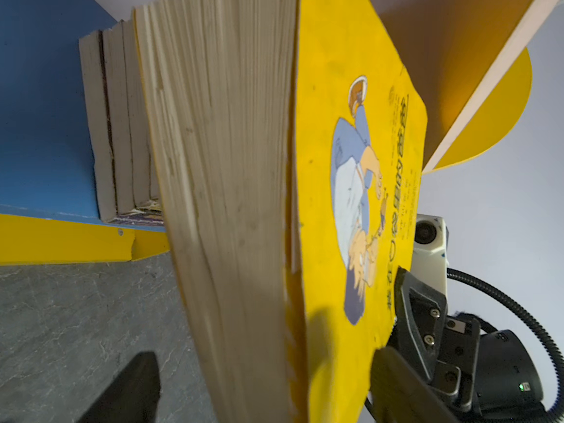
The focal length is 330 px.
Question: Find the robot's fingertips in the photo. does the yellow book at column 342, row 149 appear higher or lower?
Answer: Higher

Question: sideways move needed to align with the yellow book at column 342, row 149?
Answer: Right: 0.027 m

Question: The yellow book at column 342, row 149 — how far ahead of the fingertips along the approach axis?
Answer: About 0.033 m

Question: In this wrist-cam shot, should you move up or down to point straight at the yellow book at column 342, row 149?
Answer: Up

